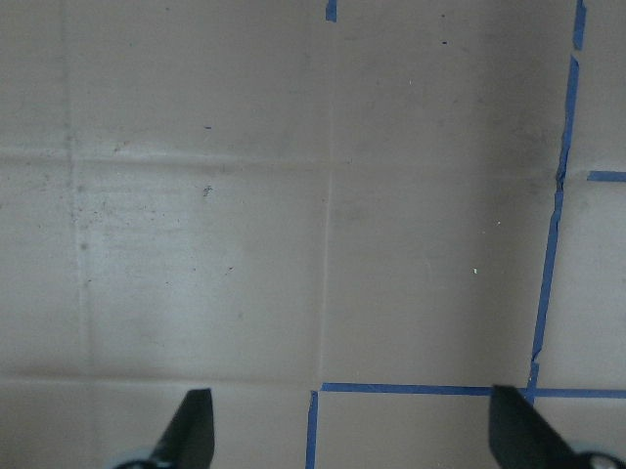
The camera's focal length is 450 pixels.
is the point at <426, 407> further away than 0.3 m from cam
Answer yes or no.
yes
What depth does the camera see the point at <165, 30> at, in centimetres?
42.5
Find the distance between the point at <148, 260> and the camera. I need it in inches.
18.3
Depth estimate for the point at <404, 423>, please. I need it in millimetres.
503
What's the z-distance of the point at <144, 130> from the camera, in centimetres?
44.1
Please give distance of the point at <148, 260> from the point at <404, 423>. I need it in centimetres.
32.8
